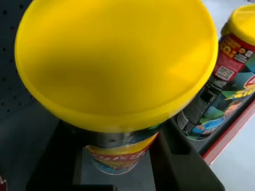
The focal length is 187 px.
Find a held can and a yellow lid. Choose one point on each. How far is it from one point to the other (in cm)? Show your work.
Held can: pixel (244, 51), depth ≈ 19.3 cm
Yellow lid: pixel (116, 57), depth ≈ 6.1 cm
Difference in the image plane ≈ 14.9 cm
Depth difference = 19.3 - 6.1 = 13.2 cm
Straight-line distance = sqrt(difference in the image plane^2 + depth difference^2) = sqrt(14.9^2 + 13.2^2) = 19.9 cm
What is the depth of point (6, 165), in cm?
32.9
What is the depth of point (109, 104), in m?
0.056
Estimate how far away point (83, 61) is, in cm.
6.2
